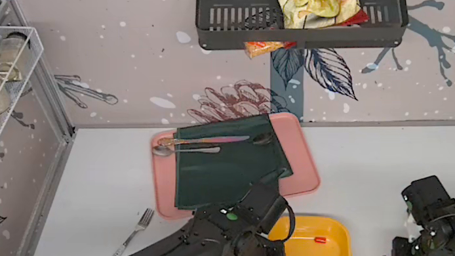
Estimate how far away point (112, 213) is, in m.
1.068
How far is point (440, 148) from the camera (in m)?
1.197
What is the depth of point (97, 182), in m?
1.120
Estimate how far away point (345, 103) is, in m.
1.244
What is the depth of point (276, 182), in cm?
110.2
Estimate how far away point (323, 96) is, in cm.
123.6
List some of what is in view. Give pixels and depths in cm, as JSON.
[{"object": "dark green cloth napkin", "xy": [199, 176], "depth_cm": 112.2}, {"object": "pink plastic tray", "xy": [303, 178], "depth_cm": 111.1}, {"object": "small silver spoon", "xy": [160, 149], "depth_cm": 116.3}, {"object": "long gold colourful spoon", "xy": [165, 139], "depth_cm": 120.4}, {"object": "fork with white handle", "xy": [144, 221], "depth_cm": 105.2}]
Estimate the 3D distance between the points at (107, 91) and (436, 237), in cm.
88.7
